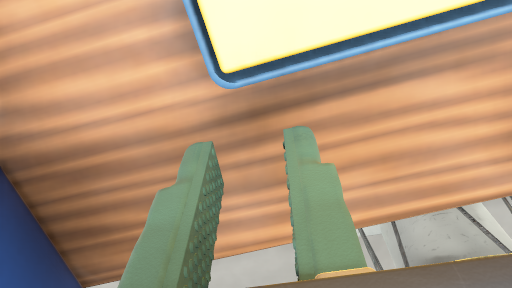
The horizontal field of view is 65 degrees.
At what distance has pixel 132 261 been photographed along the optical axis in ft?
0.315

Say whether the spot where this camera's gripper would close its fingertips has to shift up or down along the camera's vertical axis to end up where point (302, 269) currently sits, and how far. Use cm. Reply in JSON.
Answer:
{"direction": "down", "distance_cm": 2.1}

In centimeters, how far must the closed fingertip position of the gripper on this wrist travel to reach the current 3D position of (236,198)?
6.4

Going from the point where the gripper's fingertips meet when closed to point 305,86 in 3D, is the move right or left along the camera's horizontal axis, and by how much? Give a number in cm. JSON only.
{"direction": "right", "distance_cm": 2.4}

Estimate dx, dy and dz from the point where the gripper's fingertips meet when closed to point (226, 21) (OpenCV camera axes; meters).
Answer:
(-0.008, -0.044, -0.024)

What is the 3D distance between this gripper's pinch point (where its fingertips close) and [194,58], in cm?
5.6

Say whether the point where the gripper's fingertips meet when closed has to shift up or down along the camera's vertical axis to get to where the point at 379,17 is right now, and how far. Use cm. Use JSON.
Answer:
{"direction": "up", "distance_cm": 4.5}

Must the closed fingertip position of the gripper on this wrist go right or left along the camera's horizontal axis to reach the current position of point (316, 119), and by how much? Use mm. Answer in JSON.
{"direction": "right", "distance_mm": 30}

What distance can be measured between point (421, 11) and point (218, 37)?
65mm

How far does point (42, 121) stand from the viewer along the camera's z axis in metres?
0.192

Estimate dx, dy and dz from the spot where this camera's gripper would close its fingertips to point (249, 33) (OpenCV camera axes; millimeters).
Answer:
(-1, -41, -22)

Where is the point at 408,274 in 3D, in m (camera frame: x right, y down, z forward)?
(0.023, 0.020, 0.061)

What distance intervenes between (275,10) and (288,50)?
0.013m

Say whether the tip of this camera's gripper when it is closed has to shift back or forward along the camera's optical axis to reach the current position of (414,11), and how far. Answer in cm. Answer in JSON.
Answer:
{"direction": "back", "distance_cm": 2.6}

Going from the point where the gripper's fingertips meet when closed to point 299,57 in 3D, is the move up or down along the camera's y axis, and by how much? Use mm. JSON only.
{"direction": "up", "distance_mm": 36}

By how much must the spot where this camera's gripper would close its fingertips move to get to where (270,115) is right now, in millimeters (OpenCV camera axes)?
(8, -18, 36)

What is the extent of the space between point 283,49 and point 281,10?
0.012 m

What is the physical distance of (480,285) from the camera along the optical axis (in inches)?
2.26

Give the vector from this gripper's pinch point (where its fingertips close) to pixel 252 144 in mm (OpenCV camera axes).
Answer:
(0, -5, 44)

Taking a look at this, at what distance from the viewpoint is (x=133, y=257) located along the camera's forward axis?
97 millimetres
